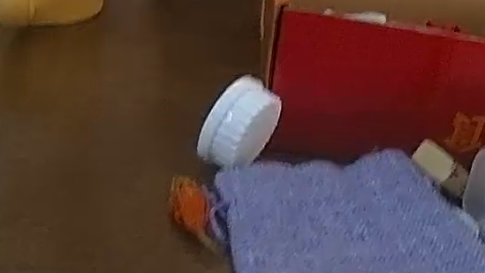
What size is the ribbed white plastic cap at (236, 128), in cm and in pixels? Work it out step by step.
Real size ≈ 3.8 cm
Endpoints: (215, 163), (263, 86)
Size in pixels = √((263 − 215)² + (163 − 86)²) = 91 px
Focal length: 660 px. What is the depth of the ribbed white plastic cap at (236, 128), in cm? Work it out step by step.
Distance from the camera = focal length × real size / size in pixels = 660 × 3.8 / 91 = 27.6 cm
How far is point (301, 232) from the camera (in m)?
0.246
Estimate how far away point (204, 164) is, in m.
0.298
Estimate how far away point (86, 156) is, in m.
0.289
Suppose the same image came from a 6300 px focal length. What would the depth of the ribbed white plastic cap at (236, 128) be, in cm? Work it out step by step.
Distance from the camera = focal length × real size / size in pixels = 6300 × 3.8 / 91 = 263.1 cm
